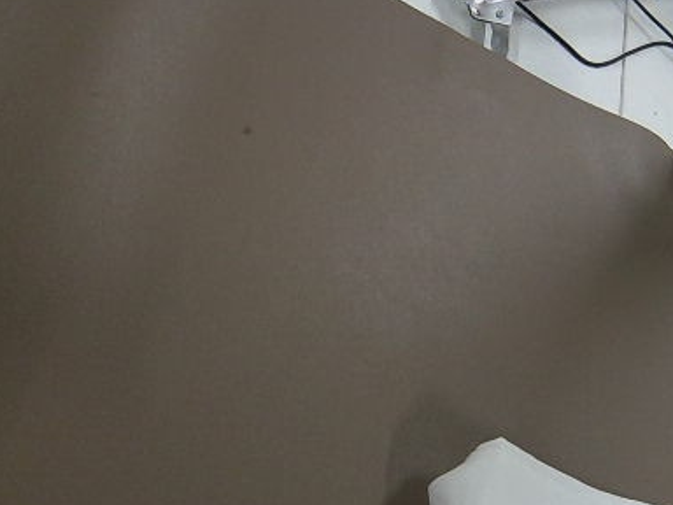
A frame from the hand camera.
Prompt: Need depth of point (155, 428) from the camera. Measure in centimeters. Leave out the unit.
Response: 28.6

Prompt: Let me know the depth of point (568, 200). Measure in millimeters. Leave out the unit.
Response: 418

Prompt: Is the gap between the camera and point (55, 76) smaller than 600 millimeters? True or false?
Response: true

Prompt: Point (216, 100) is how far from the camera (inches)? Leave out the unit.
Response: 13.8

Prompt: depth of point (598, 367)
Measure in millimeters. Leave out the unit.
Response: 382

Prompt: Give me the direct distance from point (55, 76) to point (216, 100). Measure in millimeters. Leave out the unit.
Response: 63

